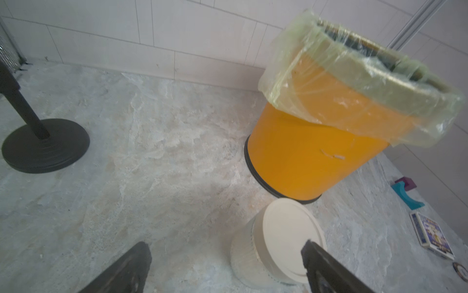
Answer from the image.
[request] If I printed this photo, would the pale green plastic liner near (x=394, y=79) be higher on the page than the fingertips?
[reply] Yes.
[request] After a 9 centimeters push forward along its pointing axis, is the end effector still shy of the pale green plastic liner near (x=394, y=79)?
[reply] Yes.
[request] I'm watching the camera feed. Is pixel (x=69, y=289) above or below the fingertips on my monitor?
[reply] Below.
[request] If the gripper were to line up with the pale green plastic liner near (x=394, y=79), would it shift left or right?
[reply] right
